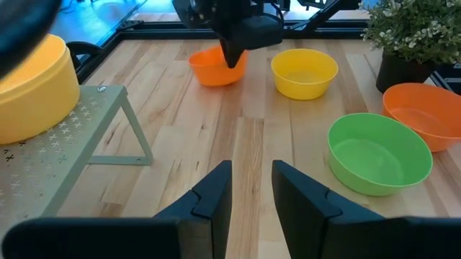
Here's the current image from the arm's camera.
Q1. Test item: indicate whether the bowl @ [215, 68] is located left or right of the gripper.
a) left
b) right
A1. a

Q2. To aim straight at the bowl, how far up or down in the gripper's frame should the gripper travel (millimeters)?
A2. 17 mm up

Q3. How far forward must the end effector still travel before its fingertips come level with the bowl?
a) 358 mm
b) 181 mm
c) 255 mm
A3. a

